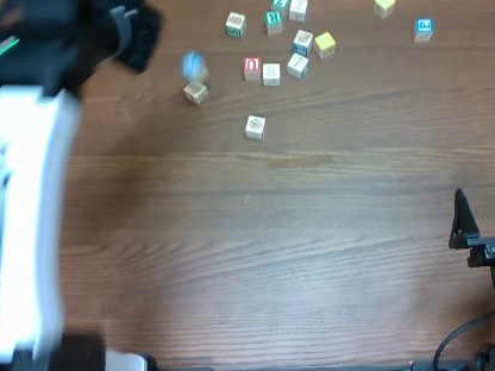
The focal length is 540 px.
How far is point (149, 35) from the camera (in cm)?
58.8
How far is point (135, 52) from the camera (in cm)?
59.9
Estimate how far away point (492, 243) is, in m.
0.682
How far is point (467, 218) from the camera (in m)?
0.704
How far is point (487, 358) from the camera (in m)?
0.704
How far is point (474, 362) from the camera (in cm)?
71.7
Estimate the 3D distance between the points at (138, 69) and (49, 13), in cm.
14.5
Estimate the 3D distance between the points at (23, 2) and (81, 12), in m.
0.061
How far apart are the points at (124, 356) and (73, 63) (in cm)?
35.7
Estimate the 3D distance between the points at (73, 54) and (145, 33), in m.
0.163
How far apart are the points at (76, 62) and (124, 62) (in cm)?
16.8
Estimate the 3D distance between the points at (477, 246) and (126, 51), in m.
0.487
